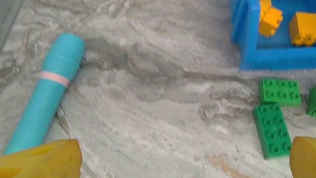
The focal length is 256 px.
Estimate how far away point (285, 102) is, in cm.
33.1
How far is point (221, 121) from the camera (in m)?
0.334
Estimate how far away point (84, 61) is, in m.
0.376
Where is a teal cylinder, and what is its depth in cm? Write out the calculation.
Position in the image: (45, 91)
Edges: (33, 91), (58, 103)
Size in the image = √((58 − 33)² + (103 − 91)²) = 28 px
True size ≈ 3.4 cm
Depth = focal length × true size / size in the image = 256 × 3.4 / 28 = 31.1 cm
